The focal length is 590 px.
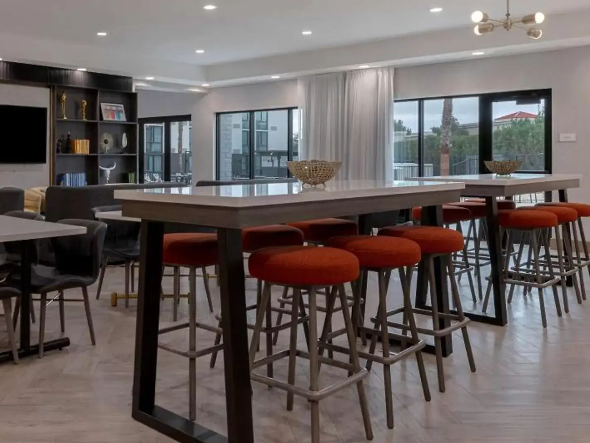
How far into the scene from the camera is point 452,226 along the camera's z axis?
5.73 metres

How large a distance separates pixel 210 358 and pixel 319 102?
22.1ft

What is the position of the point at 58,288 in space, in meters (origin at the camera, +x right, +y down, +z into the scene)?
(-1.38, 0.40, 3.29)

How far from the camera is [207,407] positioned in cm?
271

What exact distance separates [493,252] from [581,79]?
14.6 ft

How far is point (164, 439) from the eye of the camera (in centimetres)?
236

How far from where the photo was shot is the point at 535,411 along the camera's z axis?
2.95 metres

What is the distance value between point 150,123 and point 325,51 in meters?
4.64

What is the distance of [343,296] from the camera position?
2520 millimetres

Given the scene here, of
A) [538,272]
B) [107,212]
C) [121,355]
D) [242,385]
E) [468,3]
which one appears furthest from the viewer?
[468,3]

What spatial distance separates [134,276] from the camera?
554 centimetres

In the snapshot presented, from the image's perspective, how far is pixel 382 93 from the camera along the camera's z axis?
8952 millimetres

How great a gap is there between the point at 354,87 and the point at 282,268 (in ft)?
23.9

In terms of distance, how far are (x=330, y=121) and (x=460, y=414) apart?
22.9 ft

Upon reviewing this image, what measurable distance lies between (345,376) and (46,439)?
1.54 m

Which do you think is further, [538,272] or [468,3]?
[468,3]

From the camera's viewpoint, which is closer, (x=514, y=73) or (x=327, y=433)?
(x=327, y=433)

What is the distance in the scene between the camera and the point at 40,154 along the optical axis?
25.9 feet

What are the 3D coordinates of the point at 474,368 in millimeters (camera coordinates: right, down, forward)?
(908, 766, 3450)

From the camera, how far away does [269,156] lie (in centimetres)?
1056

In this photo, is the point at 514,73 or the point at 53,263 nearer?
the point at 53,263

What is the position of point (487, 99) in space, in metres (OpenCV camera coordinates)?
(2.47, -1.64, 8.50)

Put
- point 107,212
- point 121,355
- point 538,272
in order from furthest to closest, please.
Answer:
point 538,272 → point 107,212 → point 121,355
